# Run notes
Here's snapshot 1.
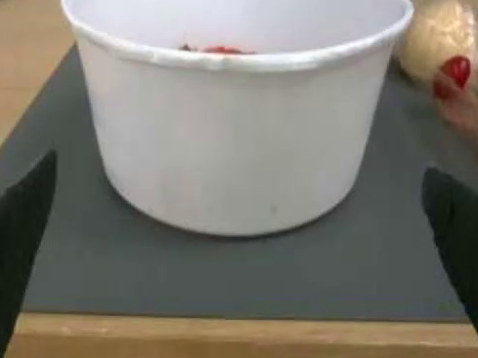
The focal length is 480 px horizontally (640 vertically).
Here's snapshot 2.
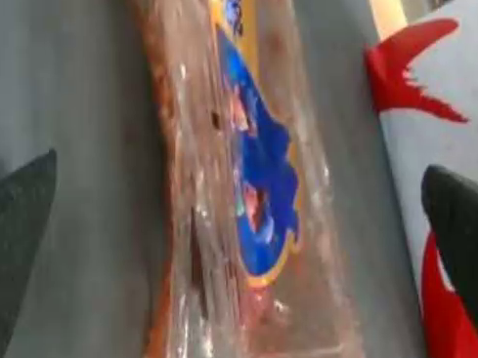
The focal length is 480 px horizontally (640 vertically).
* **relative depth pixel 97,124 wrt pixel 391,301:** -0.175 m.
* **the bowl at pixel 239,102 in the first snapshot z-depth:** 0.237 m.
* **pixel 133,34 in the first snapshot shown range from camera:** 0.383 m.
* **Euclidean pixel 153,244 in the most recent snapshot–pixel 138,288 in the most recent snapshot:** 0.015 m.
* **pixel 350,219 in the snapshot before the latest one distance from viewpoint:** 0.309 m.
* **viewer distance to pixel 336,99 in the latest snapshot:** 0.353 m.
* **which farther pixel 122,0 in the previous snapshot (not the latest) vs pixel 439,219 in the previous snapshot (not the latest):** Pixel 122,0 in the previous snapshot (not the latest).
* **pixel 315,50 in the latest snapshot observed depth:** 0.345 m.
